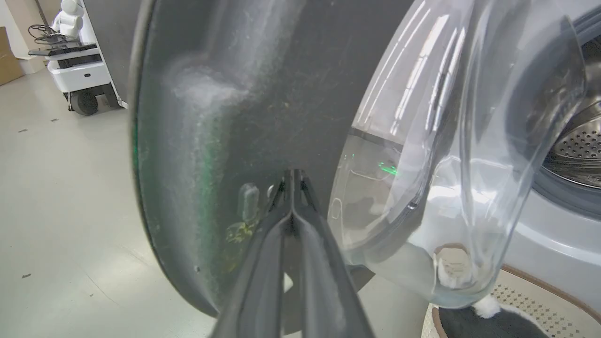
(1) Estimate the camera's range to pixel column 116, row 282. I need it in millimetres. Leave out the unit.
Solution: 622
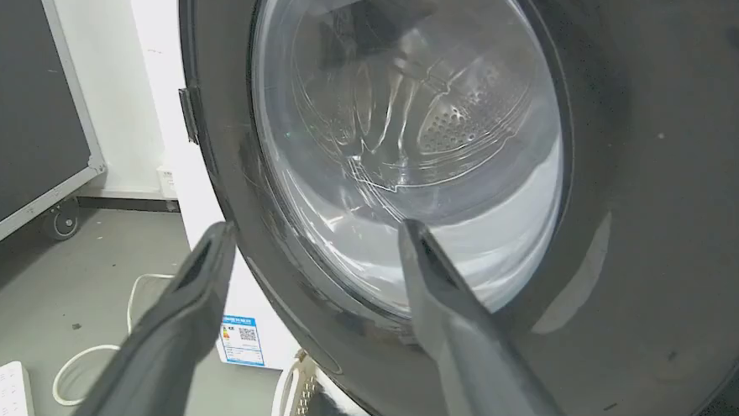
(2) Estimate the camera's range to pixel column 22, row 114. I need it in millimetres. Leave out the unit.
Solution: 890
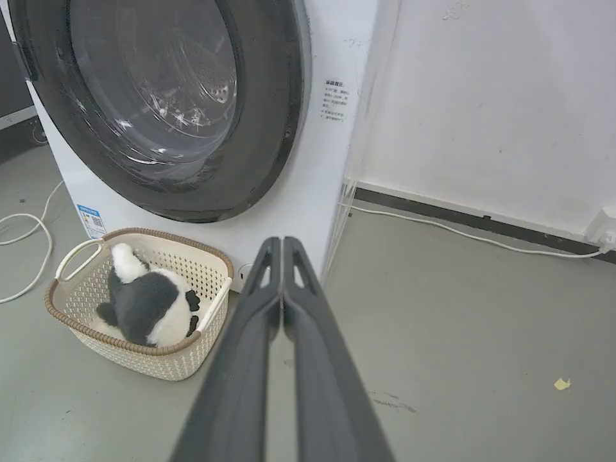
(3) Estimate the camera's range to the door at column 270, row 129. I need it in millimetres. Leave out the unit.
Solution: 390
